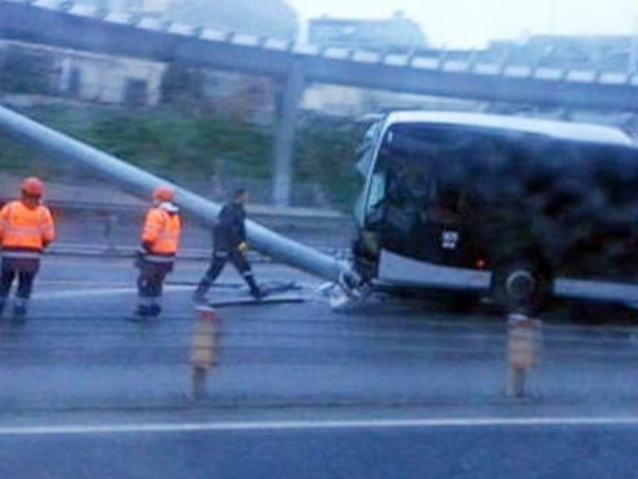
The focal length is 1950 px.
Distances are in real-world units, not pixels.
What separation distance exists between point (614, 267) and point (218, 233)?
13.7 feet

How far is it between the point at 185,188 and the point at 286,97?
6.24 meters

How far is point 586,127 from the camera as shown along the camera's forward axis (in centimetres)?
1903

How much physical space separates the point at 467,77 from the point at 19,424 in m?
5.64

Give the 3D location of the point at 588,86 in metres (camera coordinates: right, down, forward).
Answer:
(1.77, -1.00, 12.78)

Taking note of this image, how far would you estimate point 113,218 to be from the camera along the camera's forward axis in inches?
1050

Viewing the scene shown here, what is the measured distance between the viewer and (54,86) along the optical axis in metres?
24.6

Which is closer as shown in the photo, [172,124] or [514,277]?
[514,277]

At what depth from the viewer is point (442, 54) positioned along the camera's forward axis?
1190 cm

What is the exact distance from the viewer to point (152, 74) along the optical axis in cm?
2281

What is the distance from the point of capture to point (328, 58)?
1594 centimetres

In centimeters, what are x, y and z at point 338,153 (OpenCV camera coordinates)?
(21, -92, 2110)

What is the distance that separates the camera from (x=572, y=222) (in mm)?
19513

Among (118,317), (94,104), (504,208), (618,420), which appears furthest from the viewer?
(94,104)

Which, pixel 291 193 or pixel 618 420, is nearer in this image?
pixel 618 420

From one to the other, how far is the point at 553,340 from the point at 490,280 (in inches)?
152

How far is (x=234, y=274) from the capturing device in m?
21.4

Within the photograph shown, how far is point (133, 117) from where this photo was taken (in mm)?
25188

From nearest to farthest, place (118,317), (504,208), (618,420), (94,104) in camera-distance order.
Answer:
1. (618,420)
2. (118,317)
3. (504,208)
4. (94,104)

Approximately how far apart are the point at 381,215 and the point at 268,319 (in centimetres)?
449

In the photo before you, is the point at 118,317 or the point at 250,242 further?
the point at 250,242

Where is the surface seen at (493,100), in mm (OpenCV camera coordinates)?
(1409, -1125, 15755)

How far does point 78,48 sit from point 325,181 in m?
3.02
